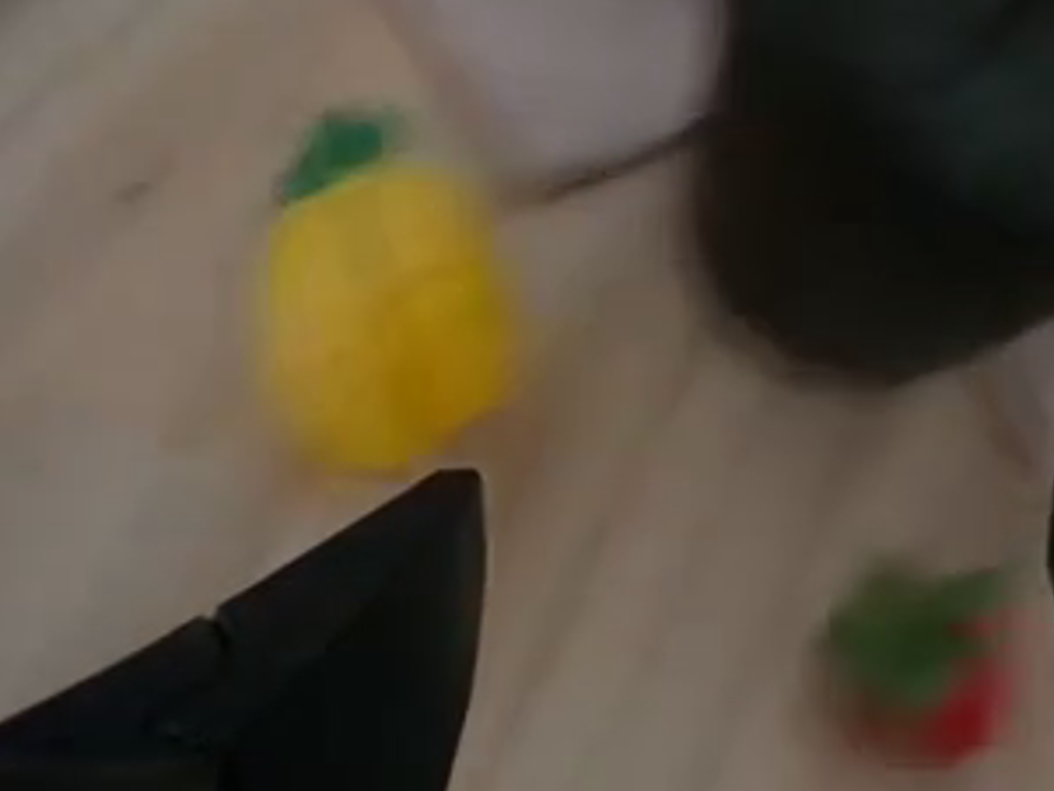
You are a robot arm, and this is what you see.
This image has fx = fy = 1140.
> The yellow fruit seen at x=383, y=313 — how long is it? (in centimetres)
Approximately 7.2 cm.
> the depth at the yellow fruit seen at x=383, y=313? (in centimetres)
Depth: 19.3 cm.
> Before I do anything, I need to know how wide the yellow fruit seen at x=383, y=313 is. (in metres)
Somewhere near 0.043 m.
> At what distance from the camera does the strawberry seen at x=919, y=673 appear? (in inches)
8.2 in or so.
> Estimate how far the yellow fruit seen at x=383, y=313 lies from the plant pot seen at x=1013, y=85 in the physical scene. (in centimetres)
Roughly 11.4 cm in a straight line.
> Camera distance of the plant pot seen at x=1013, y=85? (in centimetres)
The plant pot seen at x=1013, y=85 sits about 19.4 cm away.
